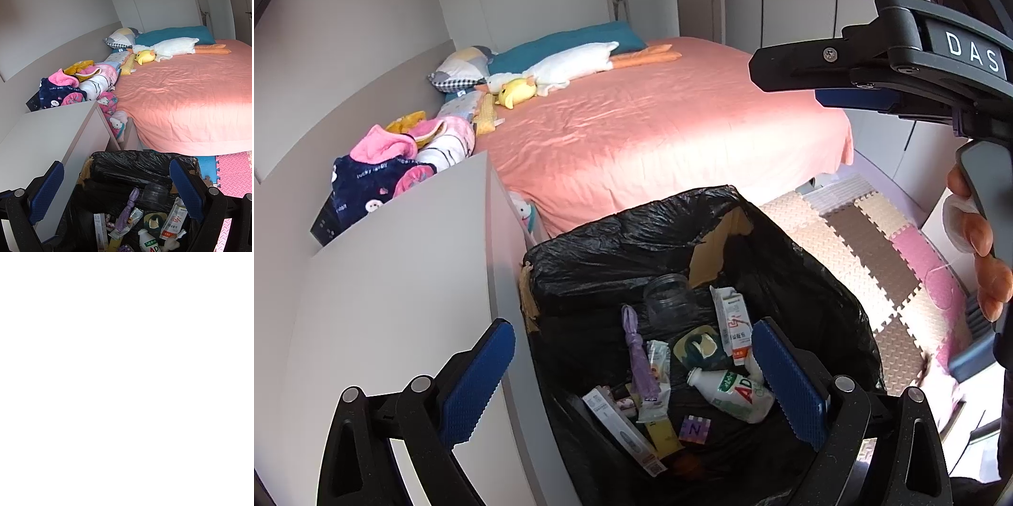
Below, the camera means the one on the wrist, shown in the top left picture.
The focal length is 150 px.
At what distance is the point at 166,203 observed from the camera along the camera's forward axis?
1.455 ft

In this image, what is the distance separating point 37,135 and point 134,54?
4.942ft

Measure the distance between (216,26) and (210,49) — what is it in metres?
2.629

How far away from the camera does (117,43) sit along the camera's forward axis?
5.489 ft

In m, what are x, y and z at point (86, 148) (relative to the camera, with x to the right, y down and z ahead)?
(-0.124, 0.071, 0.447)

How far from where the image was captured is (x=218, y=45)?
46.07 inches

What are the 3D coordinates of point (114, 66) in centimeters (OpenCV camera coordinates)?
(-10.2, -54.4, 127.5)

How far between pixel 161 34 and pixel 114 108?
134.2 cm

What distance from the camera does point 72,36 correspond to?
110.0cm

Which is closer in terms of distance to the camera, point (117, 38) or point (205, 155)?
point (205, 155)

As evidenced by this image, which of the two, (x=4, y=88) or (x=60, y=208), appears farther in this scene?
(x=4, y=88)

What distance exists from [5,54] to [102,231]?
3.128 ft

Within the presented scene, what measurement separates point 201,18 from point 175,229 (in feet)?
10.514

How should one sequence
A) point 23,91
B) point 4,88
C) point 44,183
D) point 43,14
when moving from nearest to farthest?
point 44,183
point 4,88
point 23,91
point 43,14

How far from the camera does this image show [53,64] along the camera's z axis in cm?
90.2

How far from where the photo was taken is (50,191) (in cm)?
9.1

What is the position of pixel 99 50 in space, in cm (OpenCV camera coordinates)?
(-30.3, -88.1, 154.4)

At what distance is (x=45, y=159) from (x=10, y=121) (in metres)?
0.470

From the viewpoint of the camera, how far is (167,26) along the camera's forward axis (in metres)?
2.292

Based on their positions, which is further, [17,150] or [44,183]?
[17,150]

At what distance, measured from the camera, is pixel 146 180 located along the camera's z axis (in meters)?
0.460

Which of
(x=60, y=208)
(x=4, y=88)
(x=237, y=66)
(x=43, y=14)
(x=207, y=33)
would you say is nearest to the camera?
(x=60, y=208)

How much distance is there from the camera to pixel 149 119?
2.911 ft
